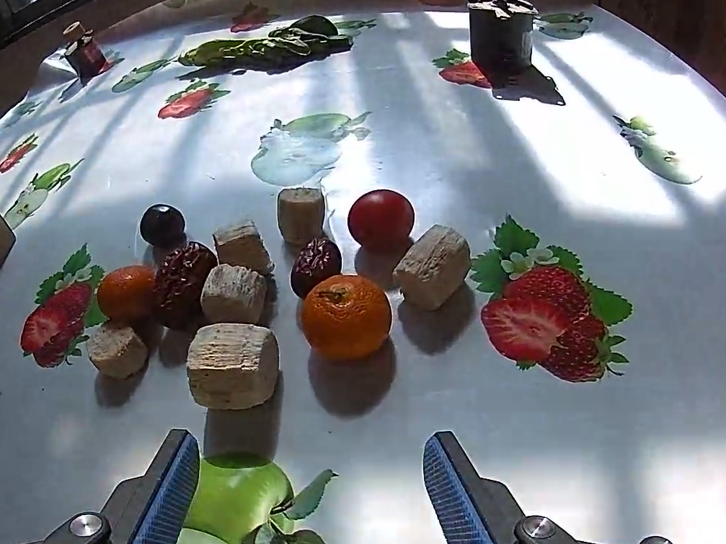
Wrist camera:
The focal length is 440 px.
**Question:** Quick check: the small orange fruit at 345,316 wider than 0.02 m?
**Answer:** yes

**Question:** Quick check: the red tomato at 381,215 wider than 0.05 m?
**Answer:** no

**Question:** Not the pixel distance, the real one: how far is the dark round fruit at 161,225 from the red tomato at 381,215?
**Answer:** 0.125 m

**Question:** How far does the camera sit from the red tomato at 381,215?
**Answer:** 0.195 m

**Question:** Let me know the depth of the dark round fruit at 161,225.
**Answer:** 0.239 m

